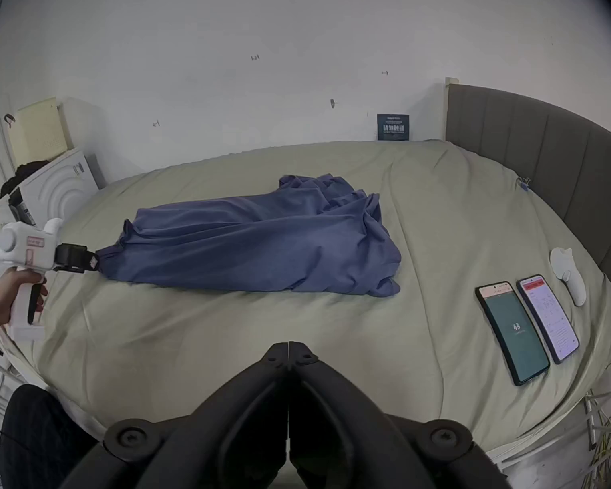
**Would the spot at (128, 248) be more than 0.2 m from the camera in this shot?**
yes

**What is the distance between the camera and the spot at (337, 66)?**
About 0.849 m.

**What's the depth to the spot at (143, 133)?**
Looks like 1.014 m.

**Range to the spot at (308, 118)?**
Roughly 1.011 m from the viewpoint.

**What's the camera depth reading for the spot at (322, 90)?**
Maybe 0.926 m.

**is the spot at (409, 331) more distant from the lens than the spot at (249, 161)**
no

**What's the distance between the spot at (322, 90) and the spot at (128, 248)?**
1.030 m or so.

